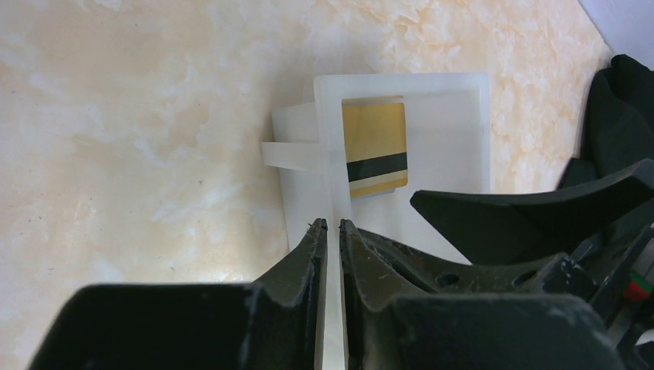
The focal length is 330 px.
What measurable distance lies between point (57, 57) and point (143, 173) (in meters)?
0.063

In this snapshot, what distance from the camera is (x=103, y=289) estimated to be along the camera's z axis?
1.31 inches

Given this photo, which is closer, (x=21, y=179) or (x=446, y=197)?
(x=21, y=179)

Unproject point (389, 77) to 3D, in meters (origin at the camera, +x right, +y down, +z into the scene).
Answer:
(0.027, -0.051, 0.157)

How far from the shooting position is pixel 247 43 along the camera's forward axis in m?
0.196

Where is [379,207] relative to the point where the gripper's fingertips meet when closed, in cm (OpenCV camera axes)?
(3.5, -0.2, 10.1)

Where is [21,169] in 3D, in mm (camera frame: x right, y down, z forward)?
(-140, -7, 148)

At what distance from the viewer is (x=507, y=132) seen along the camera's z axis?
35.9cm

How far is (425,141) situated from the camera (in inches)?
9.32

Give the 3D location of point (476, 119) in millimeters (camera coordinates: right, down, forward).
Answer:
(89, -40, 204)

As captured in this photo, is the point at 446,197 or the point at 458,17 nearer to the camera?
the point at 446,197

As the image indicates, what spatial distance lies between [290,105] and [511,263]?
0.162 m

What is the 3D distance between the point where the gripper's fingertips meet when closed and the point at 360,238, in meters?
0.031

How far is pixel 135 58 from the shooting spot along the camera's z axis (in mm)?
167

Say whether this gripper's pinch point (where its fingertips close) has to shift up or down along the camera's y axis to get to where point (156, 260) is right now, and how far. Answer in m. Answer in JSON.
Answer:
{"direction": "down", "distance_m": 0.023}

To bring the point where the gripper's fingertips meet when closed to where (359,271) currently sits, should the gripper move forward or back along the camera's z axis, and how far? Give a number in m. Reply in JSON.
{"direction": "back", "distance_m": 0.061}

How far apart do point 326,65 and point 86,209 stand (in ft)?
0.537

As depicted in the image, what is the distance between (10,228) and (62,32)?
9.2 centimetres

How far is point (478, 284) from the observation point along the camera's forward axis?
4.59 inches

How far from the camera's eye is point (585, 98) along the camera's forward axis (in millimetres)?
456

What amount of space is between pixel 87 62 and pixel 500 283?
7.86 inches

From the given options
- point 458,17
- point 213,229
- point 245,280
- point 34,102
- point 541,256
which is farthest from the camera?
point 458,17

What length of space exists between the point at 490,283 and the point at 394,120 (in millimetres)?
131

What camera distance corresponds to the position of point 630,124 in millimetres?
426

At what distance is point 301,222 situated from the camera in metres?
0.209

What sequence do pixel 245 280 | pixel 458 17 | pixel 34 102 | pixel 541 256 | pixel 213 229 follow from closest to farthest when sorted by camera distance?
1. pixel 245 280
2. pixel 34 102
3. pixel 541 256
4. pixel 213 229
5. pixel 458 17
